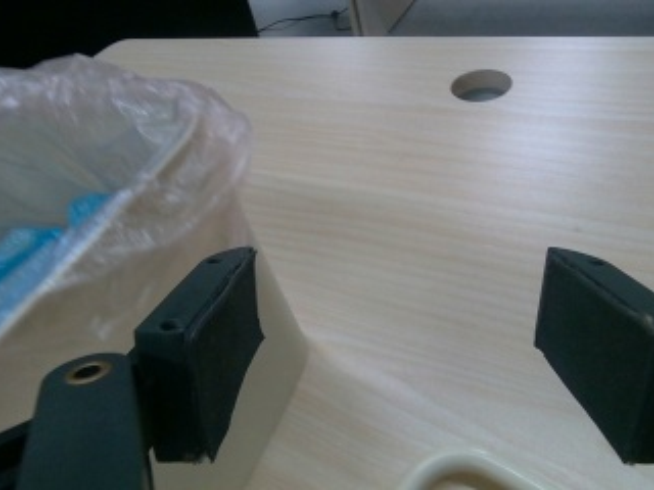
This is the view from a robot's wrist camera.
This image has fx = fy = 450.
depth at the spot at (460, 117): 13.4 in
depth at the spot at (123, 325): 4.7 in
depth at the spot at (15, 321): 3.9 in
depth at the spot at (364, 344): 9.3 in
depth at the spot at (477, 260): 9.9 in
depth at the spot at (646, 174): 10.1 in
